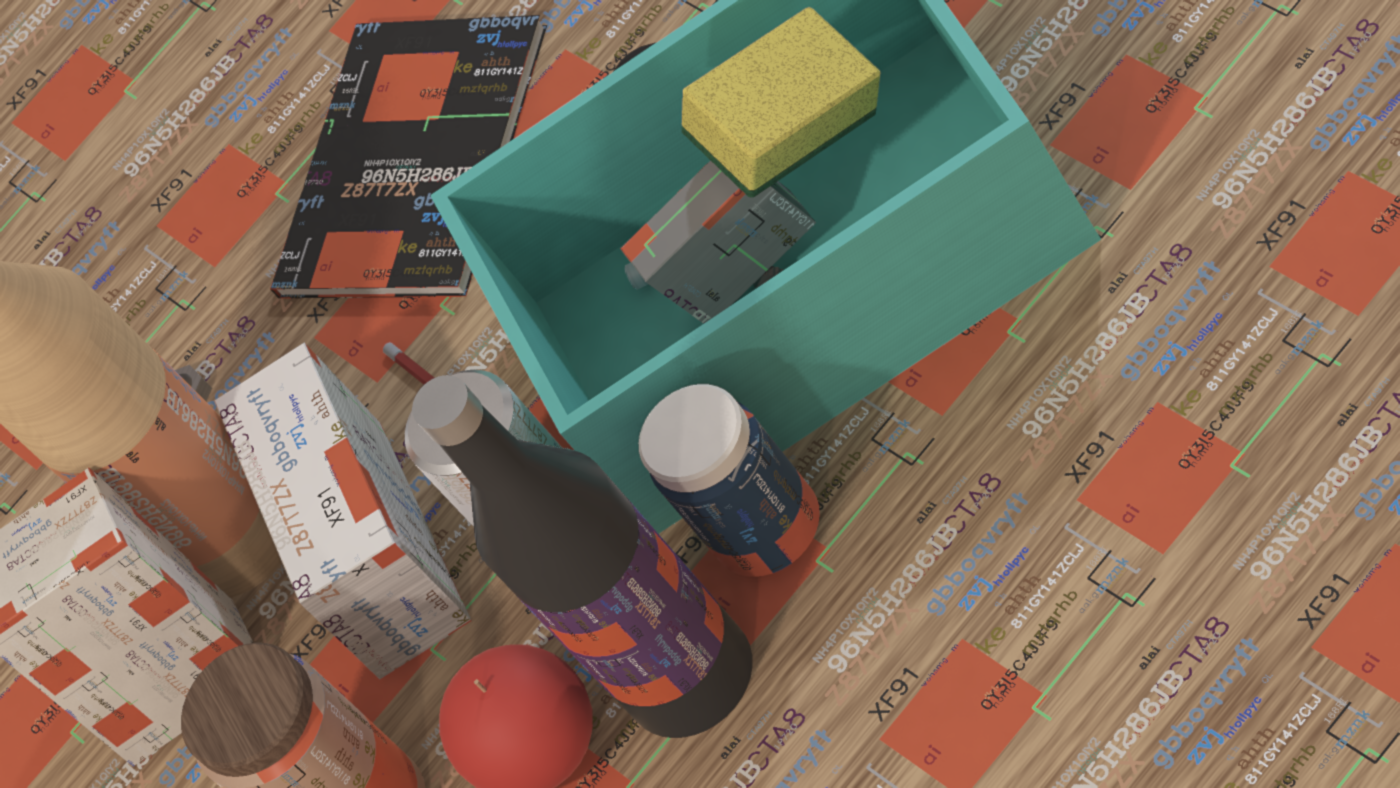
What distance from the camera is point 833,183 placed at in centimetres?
228.1

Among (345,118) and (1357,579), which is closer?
(1357,579)

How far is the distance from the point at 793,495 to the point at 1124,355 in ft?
0.64

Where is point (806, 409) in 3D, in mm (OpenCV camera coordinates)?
(59, 9, 2186)

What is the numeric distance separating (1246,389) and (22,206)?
86.4 cm

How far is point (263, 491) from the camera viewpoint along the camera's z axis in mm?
2214

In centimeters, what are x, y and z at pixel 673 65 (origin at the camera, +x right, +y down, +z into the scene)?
(-1.5, -18.6, 223.8)

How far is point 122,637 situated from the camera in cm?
219.8

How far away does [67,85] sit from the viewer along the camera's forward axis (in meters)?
2.59

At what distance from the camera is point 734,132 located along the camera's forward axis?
215.1 cm

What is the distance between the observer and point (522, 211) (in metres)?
2.27

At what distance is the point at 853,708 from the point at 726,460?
0.15 m

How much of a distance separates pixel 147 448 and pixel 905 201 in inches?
17.59

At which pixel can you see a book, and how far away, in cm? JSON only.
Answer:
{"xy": [402, 153], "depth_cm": 242.0}

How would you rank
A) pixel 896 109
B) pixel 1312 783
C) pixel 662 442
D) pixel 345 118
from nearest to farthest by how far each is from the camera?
1. pixel 1312 783
2. pixel 662 442
3. pixel 896 109
4. pixel 345 118

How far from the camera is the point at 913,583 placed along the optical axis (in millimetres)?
2123

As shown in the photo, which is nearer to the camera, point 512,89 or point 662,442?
point 662,442

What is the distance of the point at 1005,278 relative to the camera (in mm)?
2177
